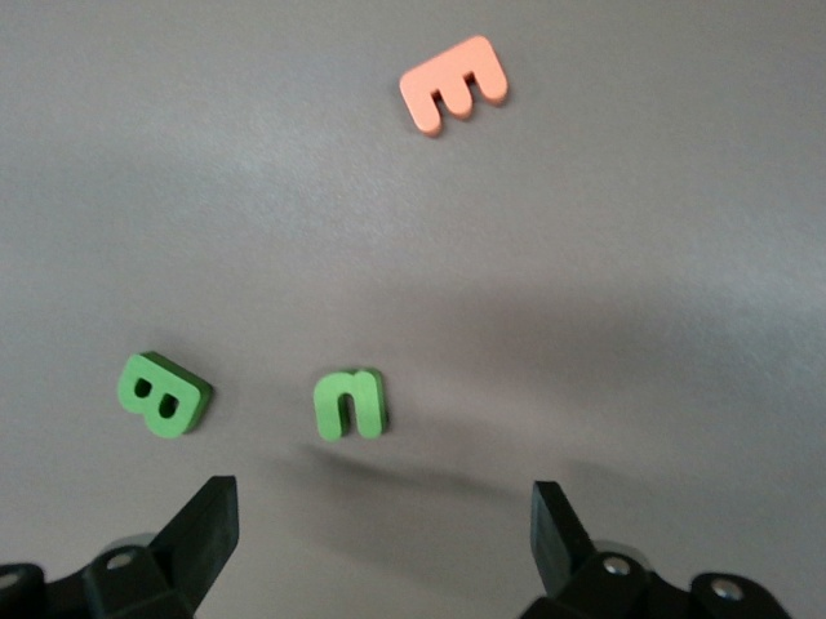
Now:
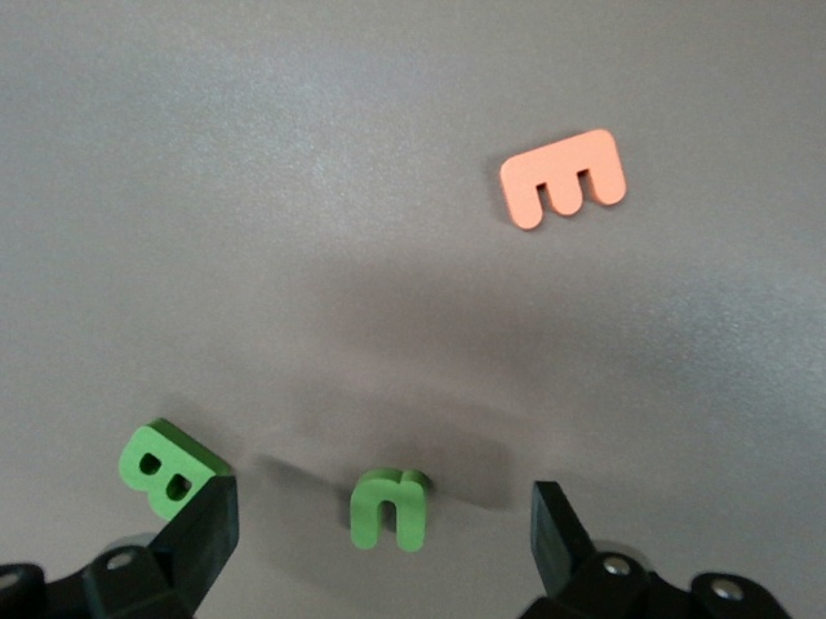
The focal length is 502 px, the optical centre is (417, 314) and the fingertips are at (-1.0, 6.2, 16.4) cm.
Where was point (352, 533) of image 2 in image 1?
[319, 428]
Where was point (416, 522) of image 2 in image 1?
[372, 408]
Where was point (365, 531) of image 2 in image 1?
[330, 425]
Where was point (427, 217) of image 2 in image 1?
[349, 138]
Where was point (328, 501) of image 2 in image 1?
[297, 405]
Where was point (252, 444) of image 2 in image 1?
[228, 362]
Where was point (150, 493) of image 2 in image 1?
[145, 414]
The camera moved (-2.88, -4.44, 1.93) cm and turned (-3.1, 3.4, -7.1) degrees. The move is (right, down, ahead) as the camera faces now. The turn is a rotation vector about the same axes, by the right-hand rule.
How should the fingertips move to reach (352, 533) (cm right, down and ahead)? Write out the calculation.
Match in image 1: (319, 428)
Lens distortion: small
With the camera's turn undone = (319, 428) rotated by (3.1, -3.4, 7.1) degrees = (277, 386)
Parallax in y = 386 - 533 = -147 px
Pixels from centre = 386 - 314 = 72 px
Depth = (focal length · move down - pixels from centre · move ahead) / parallax = (502 · (-4.44) - 72 · 1.93) / (-147) = (-2228.88 - 138.96) / (-147) = -2367.84 / (-147) = 16.1 cm
Right of the camera = (x - centre x) · depth / focal length = (352 - 417) · 16.1 / 502 = -2.1 cm
Down from the camera = (y - centre y) · depth / focal length = (533 - 314) · 16.1 / 502 = 7.0 cm
Offset = (right, down, depth) - fingertips = (-2.1, 7.0, 16.1) - (-1.0, 6.2, 16.4) = (-1.1, 0.8, -0.3) cm
Would the fingertips close on that exact spot? yes
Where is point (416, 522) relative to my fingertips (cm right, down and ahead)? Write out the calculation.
Match in image 1: (372, 408)
Lens distortion: small
With the camera's turn undone = (372, 408) rotated by (3.1, -3.4, 7.1) degrees = (333, 373)
Parallax in y = 373 - 522 = -149 px
Pixels from centre = 373 - 314 = 59 px
Depth = (focal length · move down - pixels from centre · move ahead) / parallax = (502 · (-4.44) - 59 · 1.93) / (-149) = (-2228.88 - 113.87) / (-149) = -2342.75 / (-149) = 15.7 cm
Right of the camera = (x - centre x) · depth / focal length = (416 - 417) · 15.7 / 502 = 0.0 cm
Down from the camera = (y - centre y) · depth / focal length = (522 - 314) · 15.7 / 502 = 6.5 cm
Offset = (right, down, depth) - fingertips = (0.0, 6.5, 15.7) - (-1.0, 6.2, 16.4) = (1.0, 0.3, -0.7) cm
Would the fingertips close on that exact spot? yes
